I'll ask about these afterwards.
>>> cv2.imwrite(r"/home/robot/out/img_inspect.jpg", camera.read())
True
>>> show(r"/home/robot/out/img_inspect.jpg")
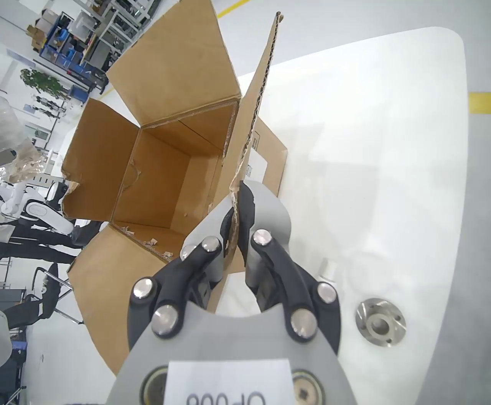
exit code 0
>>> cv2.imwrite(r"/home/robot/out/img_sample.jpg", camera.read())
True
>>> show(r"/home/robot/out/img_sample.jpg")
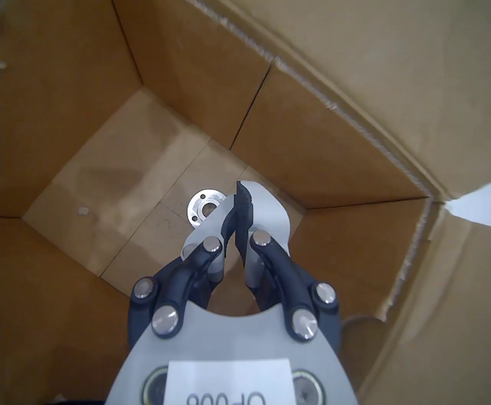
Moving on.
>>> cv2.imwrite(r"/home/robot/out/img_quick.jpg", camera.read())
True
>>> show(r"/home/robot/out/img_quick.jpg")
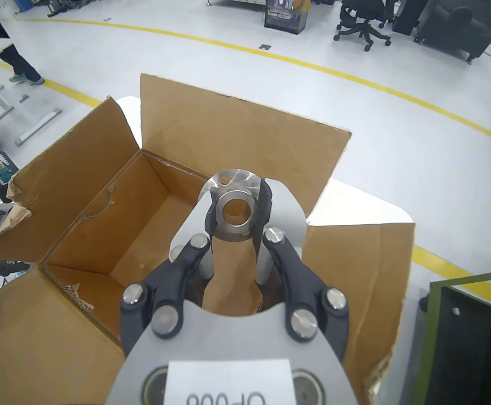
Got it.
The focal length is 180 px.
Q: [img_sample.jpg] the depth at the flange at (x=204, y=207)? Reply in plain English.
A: The camera sees the flange at (x=204, y=207) at a depth of 243 millimetres.
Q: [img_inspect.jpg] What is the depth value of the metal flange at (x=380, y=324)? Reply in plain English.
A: The distance between the lens and the metal flange at (x=380, y=324) is 205 millimetres.
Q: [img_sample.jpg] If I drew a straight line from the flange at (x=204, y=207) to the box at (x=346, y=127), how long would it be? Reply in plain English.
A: The segment joining the flange at (x=204, y=207) and the box at (x=346, y=127) has a length of 183 millimetres.
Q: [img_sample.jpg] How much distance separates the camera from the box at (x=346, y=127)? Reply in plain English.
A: The box at (x=346, y=127) appears at a camera distance of 117 millimetres.
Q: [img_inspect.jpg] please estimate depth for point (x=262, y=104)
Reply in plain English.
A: The picture puts point (x=262, y=104) at a depth of 433 millimetres.
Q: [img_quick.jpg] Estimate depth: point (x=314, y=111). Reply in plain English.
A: From where the picture was taken, point (x=314, y=111) is about 1505 millimetres away.
